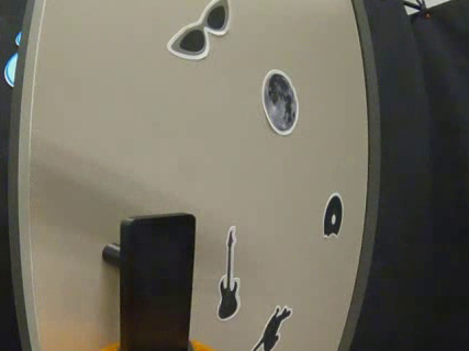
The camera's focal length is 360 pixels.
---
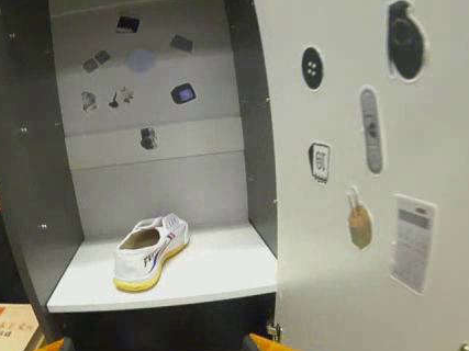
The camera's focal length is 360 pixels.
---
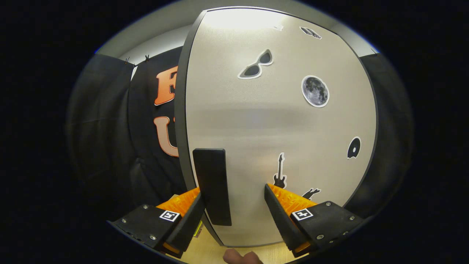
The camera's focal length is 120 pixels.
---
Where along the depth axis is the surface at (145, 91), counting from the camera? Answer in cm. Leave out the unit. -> 67
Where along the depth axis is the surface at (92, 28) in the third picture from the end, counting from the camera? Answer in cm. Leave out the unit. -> 14
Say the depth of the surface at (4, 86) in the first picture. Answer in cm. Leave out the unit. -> 72
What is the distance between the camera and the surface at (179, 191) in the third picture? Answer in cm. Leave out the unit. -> 81
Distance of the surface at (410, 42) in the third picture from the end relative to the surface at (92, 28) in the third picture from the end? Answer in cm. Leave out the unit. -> 128
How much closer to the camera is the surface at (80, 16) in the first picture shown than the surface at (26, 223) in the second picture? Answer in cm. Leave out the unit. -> 28
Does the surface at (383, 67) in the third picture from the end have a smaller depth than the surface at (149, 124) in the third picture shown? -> No
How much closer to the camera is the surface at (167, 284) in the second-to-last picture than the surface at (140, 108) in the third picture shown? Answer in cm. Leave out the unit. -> 20
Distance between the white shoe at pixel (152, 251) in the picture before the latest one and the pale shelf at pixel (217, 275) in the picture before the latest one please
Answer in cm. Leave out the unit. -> 10
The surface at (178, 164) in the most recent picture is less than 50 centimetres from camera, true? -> No
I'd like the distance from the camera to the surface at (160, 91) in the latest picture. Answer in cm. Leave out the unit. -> 68
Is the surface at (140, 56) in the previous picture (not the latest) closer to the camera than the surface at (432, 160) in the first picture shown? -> Yes
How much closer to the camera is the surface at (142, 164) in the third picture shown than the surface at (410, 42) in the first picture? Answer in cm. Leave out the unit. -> 38
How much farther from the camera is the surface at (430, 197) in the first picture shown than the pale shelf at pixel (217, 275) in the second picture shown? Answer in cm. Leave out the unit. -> 57
